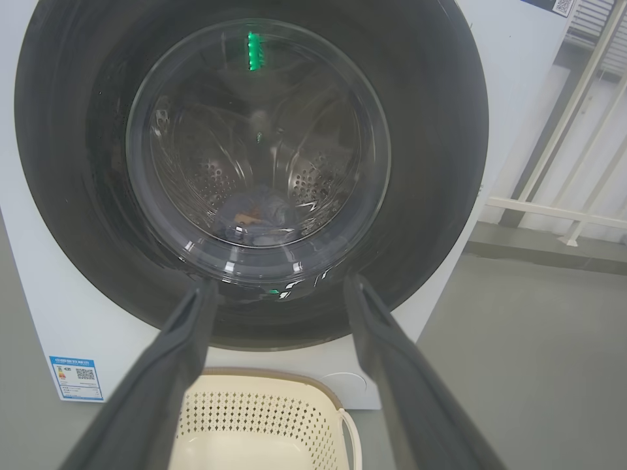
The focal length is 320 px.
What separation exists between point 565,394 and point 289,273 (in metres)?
0.763

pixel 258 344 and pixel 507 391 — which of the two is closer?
pixel 258 344

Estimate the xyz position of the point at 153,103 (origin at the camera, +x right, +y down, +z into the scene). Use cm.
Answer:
(-16.1, -13.3, 30.6)

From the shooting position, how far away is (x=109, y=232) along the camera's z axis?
1.075 feet

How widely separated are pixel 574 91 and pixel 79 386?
157.0 cm

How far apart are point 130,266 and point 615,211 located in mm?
1706

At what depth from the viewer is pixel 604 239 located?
138.4 centimetres

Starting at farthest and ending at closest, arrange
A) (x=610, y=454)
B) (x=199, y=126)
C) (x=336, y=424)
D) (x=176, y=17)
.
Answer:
(x=610, y=454) > (x=336, y=424) > (x=199, y=126) > (x=176, y=17)

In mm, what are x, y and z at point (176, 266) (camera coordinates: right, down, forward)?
(-166, 38, 377)

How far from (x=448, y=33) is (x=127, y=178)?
0.342 m

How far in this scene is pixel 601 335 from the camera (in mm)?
995

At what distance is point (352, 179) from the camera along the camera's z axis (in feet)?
1.225

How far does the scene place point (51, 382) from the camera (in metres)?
0.527

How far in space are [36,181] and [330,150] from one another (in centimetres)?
29.8

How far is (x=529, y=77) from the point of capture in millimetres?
343

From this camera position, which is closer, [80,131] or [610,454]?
[80,131]

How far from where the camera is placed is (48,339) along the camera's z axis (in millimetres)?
421

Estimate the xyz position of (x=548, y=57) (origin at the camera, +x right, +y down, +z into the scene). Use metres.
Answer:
(0.243, -0.185, 0.332)

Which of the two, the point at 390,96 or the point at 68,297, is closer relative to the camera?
the point at 390,96

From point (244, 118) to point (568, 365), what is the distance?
100.0 centimetres

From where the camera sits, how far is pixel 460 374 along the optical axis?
0.752 metres

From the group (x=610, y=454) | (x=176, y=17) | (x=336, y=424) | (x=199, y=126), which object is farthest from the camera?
(x=610, y=454)

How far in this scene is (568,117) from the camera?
3.606 ft
